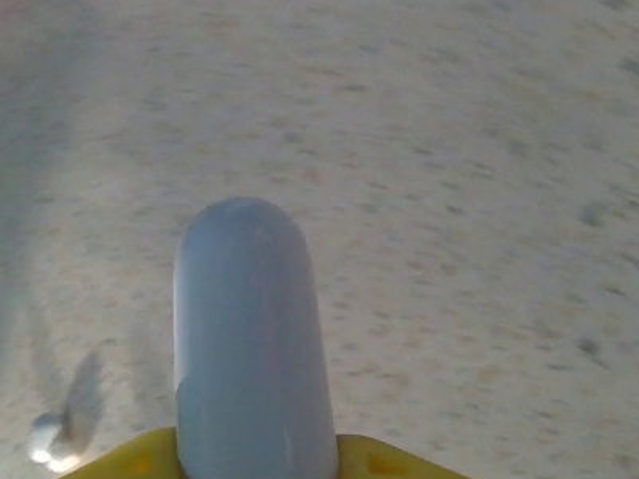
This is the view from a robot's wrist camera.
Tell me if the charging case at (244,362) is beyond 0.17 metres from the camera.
No

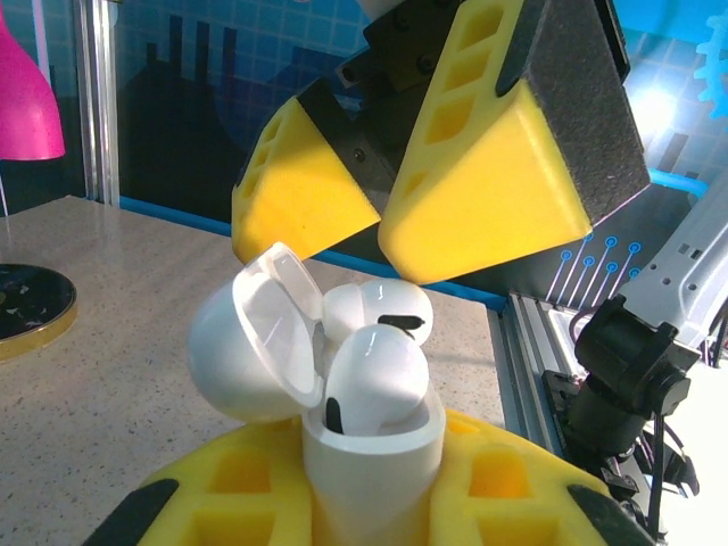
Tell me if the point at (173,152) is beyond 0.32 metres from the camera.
Yes

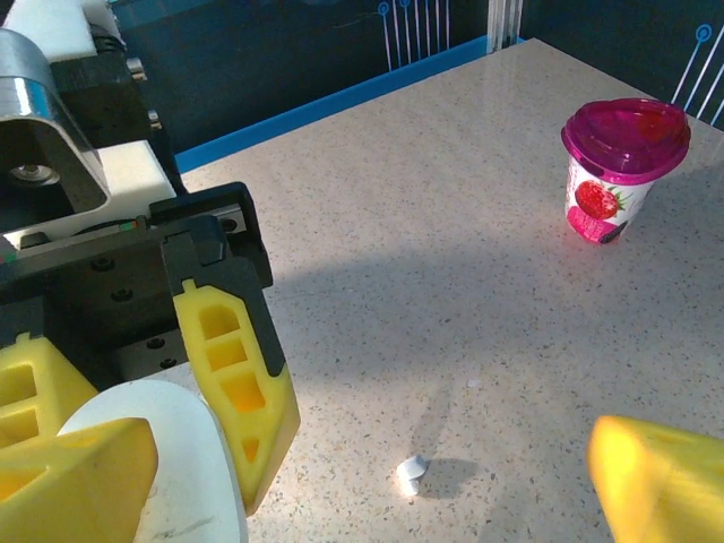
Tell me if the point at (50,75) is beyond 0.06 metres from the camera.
Yes

